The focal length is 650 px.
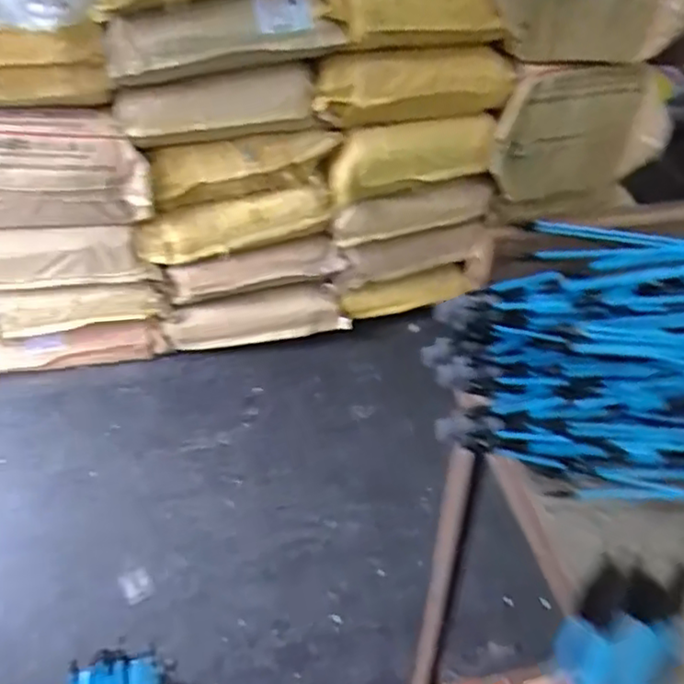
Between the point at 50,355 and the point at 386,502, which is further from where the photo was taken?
the point at 50,355

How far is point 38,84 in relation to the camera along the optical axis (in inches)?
44.28

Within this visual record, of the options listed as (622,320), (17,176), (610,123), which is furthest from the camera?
(610,123)

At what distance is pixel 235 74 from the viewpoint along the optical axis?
50.90 inches

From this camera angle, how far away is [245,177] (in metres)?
1.36

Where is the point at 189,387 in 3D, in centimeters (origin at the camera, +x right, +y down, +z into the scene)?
(-35.1, 10.4, 152.5)

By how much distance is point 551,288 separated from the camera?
400 mm

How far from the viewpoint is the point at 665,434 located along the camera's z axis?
400mm

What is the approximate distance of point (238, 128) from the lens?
1259mm

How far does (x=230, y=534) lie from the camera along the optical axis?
3.919 feet

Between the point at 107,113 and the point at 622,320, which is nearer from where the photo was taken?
the point at 622,320

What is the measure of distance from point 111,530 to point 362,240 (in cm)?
78.7

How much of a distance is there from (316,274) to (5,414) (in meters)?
0.78

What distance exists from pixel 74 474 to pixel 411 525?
2.196 feet

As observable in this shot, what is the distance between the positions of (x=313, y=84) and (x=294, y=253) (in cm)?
36.6

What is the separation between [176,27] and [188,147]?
22.8 centimetres

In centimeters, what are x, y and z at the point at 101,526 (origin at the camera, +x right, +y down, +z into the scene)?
(-45.3, 34.7, 126.2)

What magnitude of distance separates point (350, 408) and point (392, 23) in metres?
0.77

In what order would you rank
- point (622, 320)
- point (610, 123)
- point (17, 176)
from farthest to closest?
point (610, 123) → point (17, 176) → point (622, 320)

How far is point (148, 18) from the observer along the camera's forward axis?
1146 millimetres

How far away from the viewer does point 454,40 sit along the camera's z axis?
1261 millimetres

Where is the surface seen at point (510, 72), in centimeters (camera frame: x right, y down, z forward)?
(35.2, -56.4, 132.9)

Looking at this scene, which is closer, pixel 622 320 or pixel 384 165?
pixel 622 320
